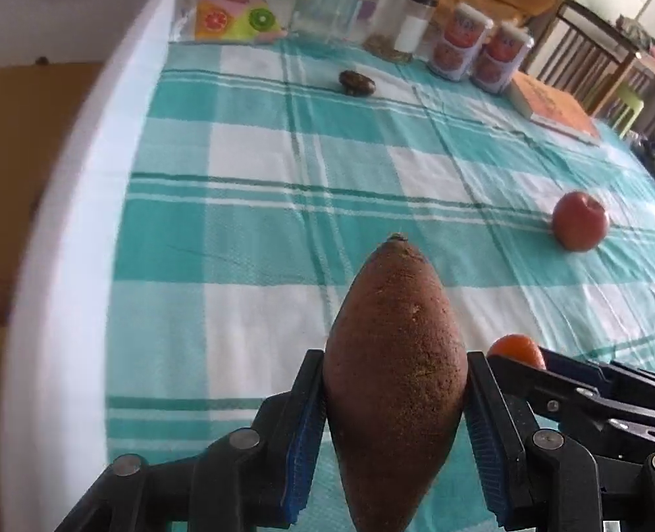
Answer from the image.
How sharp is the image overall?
Slightly soft and grainy
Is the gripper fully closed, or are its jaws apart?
Jaws apart, around a sweet potato
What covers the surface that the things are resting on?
A teal and white checked cloth covers the surface.
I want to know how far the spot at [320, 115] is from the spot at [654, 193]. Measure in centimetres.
70.5 cm
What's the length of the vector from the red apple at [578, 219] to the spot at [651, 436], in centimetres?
32.5 cm
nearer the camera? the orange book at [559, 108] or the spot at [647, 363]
the spot at [647, 363]
